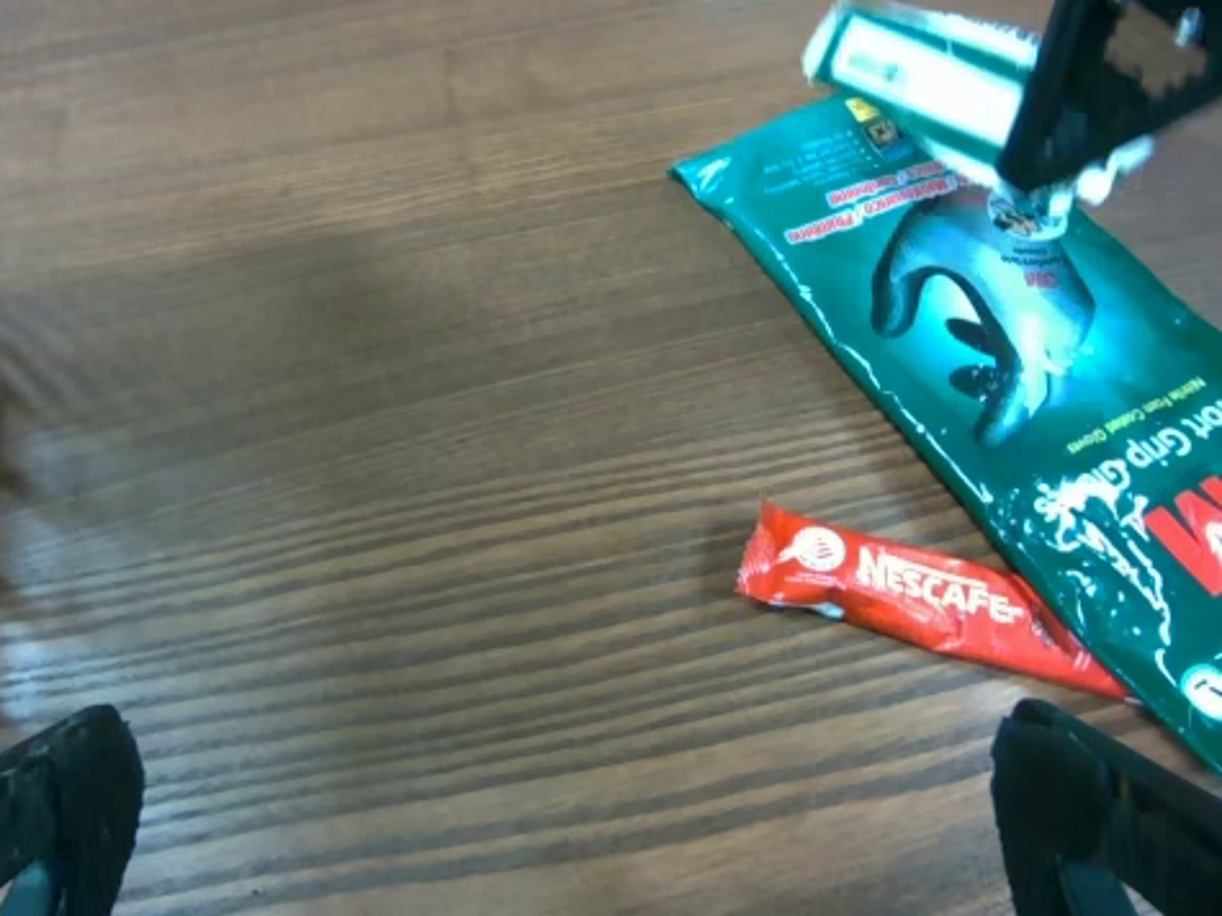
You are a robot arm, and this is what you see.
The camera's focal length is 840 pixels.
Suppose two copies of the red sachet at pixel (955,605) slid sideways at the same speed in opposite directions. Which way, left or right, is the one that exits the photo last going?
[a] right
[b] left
b

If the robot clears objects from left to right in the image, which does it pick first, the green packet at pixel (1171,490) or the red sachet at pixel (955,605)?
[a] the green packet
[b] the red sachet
b

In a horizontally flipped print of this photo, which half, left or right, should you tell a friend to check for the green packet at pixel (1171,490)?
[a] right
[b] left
b

